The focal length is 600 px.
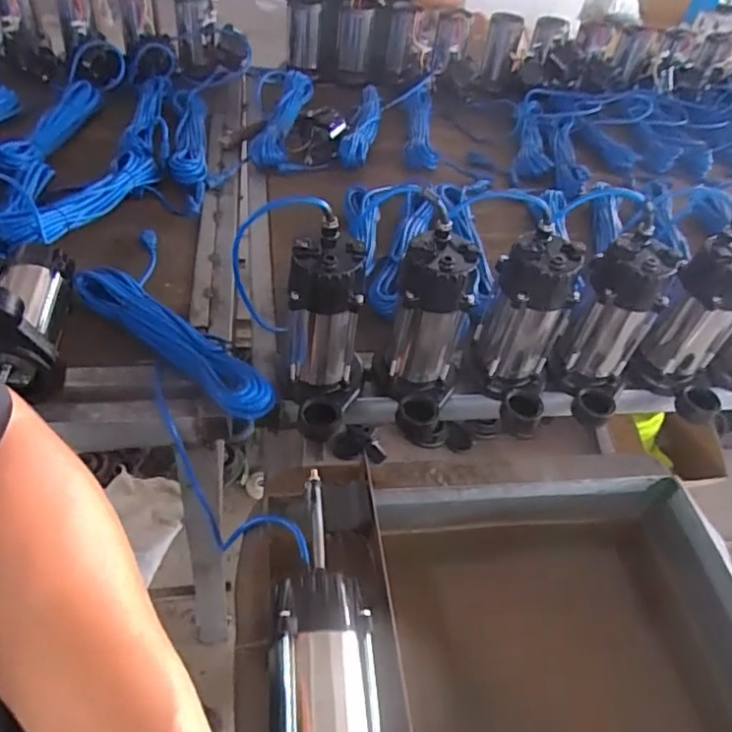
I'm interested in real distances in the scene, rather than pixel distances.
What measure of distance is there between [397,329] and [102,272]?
17.26 inches

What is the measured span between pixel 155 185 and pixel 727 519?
1.727 m

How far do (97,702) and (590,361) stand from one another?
0.756 m

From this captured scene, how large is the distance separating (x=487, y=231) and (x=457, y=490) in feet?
2.032

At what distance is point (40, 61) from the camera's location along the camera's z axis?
124.0 centimetres

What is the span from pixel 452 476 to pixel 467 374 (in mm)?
183

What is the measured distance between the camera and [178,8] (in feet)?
4.203

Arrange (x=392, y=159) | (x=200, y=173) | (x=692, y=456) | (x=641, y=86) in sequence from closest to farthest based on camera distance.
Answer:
(x=200, y=173), (x=392, y=159), (x=641, y=86), (x=692, y=456)

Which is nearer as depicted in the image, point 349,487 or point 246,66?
point 349,487

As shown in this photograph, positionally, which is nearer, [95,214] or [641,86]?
[95,214]

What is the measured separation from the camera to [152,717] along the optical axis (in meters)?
0.266

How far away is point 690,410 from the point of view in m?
0.862

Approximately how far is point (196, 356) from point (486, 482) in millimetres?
421

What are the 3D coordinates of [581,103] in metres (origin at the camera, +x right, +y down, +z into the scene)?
(0.518, -0.629, 1.437)

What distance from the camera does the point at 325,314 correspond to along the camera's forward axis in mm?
695

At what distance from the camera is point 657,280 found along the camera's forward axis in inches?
28.51

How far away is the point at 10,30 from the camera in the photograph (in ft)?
3.909

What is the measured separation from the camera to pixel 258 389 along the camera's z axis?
764 mm

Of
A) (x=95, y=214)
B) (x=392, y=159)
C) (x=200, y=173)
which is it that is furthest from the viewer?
(x=392, y=159)

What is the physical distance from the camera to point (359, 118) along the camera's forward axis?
1298 mm

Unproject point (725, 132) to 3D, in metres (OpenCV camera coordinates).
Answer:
(0.857, -0.557, 1.428)

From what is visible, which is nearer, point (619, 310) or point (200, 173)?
point (619, 310)

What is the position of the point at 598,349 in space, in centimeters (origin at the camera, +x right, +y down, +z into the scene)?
(32.9, -2.3, 84.7)
